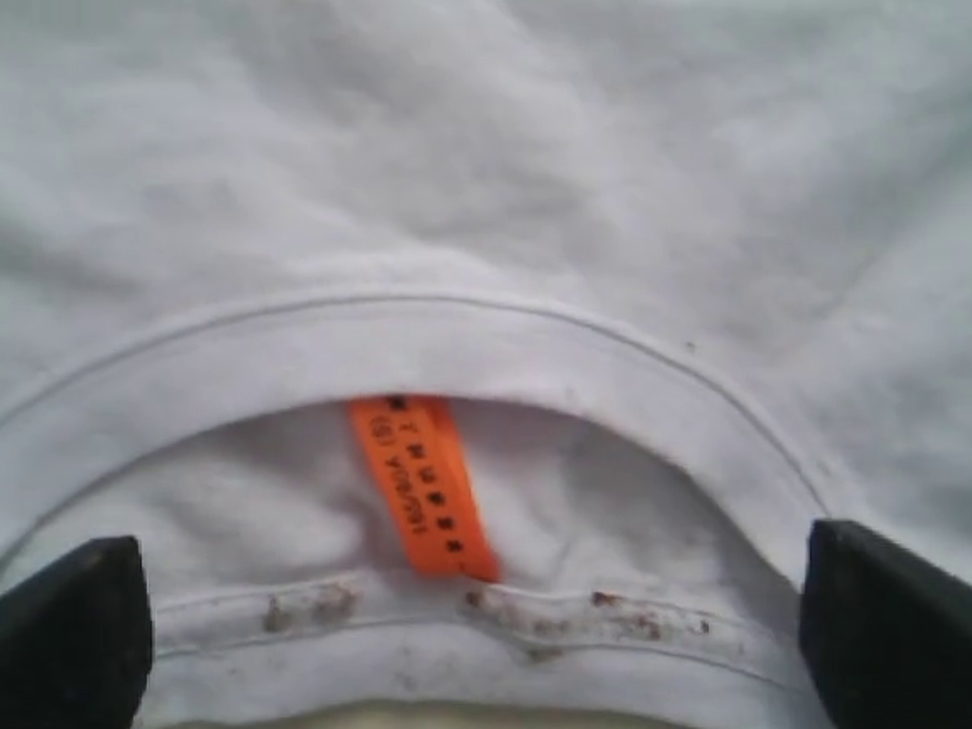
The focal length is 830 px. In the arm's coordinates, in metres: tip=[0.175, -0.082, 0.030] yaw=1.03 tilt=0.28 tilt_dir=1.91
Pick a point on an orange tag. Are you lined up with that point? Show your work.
Orange tag: pixel (409, 437)
Spot straight below the gripper: (440, 514)
Error right in the picture: about -0.005 m
Error up in the picture: about 0.014 m
Picture right, in the arm's axes = (cos(yaw), sin(yaw)) = (cos(1.03), sin(1.03)) = (0.515, 0.857)
Picture up, in the arm's axes = (-sin(yaw), cos(yaw)) = (-0.857, 0.515)
Move = error right * picture right + error up * picture up = -0.005 * (0.515, 0.857) + 0.014 * (-0.857, 0.515) = (-0.015, 0.003) m
New position = tip + move = (0.175, -0.082) + (-0.015, 0.003) = (0.160, -0.079) m
Length of the move = sqrt((-0.015)^2 + 0.003^2) = 0.015 m
Lined up (within 0.02 m)? 0.015 < 0.02, so yes
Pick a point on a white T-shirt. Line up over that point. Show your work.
White T-shirt: pixel (682, 240)
Spot straight below the gripper: (440, 514)
Error right in the picture: about 0.049 m
Error up in the picture: about 0.050 m
Picture right, in the arm's axes = (cos(yaw), sin(yaw)) = (cos(1.03), sin(1.03)) = (0.515, 0.857)
Picture up, in the arm's axes = (-sin(yaw), cos(yaw)) = (-0.857, 0.515)
Move = error right * picture right + error up * picture up = 0.049 * (0.515, 0.857) + 0.050 * (-0.857, 0.515) = (-0.018, 0.068) m
New position = tip + move = (0.175, -0.082) + (-0.018, 0.068) = (0.157, -0.014) m
Length of the move = sqrt((-0.018)^2 + 0.068^2) = 0.070 m
Lined up to begin with (within 0.02 m)? 0.070 >= 0.02, so no
